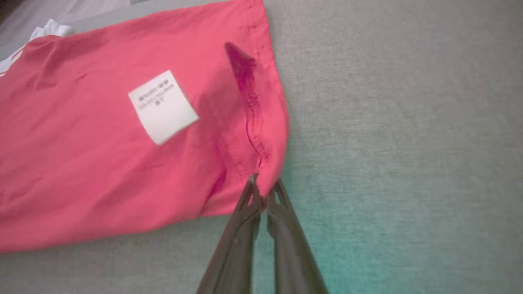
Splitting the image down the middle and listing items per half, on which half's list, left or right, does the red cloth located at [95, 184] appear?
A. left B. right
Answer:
A
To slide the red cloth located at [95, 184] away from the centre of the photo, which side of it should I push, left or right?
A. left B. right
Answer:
B
